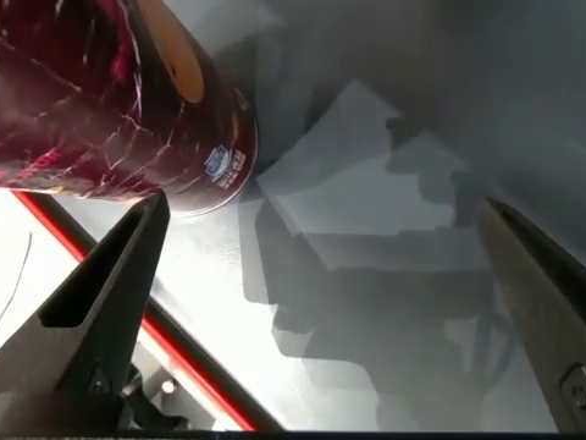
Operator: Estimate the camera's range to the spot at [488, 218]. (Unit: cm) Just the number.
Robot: 11.6
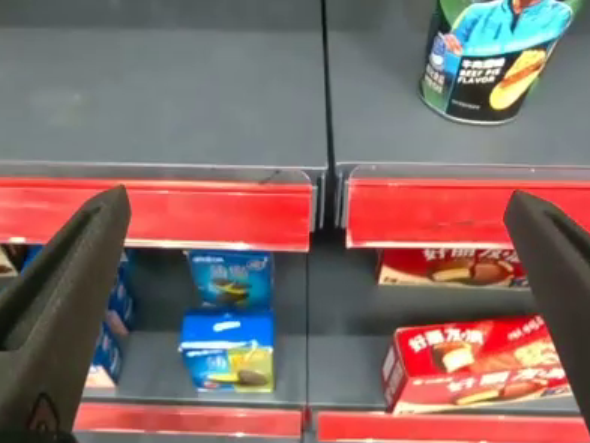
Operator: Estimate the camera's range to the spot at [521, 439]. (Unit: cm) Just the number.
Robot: 62.2
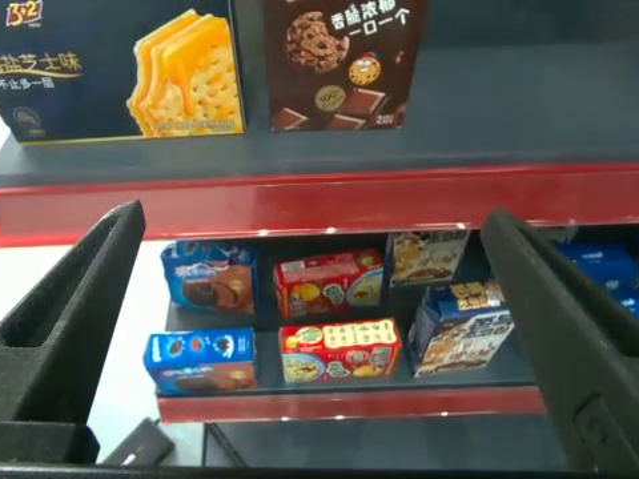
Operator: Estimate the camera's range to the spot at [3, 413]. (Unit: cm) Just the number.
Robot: 6.2
